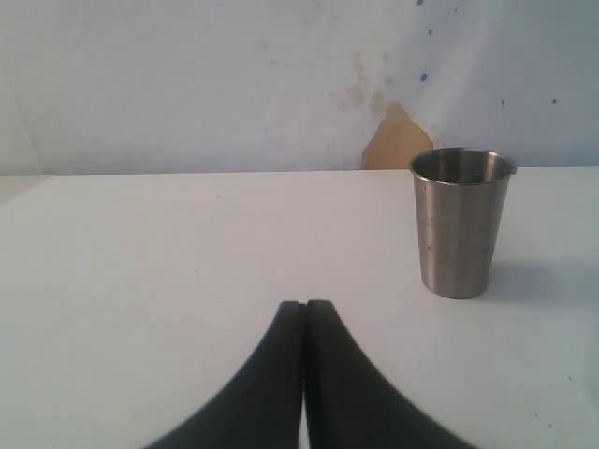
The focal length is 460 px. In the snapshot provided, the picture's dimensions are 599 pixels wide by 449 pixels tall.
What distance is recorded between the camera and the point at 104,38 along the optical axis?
28.13 inches

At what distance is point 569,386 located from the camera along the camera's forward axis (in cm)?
33.2

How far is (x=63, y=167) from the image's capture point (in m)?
0.830

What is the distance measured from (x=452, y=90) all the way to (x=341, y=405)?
0.695 metres

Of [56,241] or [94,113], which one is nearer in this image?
[56,241]

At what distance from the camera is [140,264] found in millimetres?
525

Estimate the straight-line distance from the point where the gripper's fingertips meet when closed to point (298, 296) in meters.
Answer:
0.335

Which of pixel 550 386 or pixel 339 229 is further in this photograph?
pixel 339 229

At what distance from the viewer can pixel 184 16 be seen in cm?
68.7

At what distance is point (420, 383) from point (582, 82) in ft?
1.799

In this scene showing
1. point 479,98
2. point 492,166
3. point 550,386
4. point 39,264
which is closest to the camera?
point 550,386

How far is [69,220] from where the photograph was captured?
2.109 ft

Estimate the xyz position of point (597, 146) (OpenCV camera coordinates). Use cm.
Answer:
(45.6, -8.8, 70.9)

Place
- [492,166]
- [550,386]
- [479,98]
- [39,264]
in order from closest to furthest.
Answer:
1. [550,386]
2. [492,166]
3. [39,264]
4. [479,98]

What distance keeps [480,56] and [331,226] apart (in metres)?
0.341

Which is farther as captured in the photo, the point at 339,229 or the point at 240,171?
the point at 240,171

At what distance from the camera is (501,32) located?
2.142 ft

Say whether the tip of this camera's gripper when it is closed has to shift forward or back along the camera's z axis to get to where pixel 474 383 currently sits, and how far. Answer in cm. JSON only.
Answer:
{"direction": "forward", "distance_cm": 22.3}

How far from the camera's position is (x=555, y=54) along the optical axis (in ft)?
2.155

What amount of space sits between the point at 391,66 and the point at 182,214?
374 mm

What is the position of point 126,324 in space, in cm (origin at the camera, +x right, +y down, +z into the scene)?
(-15.9, 11.2, 43.1)

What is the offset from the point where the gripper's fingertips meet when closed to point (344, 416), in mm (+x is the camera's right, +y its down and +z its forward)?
(5, -1, -52)

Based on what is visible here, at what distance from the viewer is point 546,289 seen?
0.434m

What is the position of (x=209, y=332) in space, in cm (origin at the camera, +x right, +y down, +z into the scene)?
(-7.9, 11.5, 41.2)

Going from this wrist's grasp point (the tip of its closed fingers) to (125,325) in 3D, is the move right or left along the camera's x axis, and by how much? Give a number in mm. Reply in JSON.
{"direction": "left", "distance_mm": 161}

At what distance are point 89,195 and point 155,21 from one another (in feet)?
0.934

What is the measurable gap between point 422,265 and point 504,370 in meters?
0.121
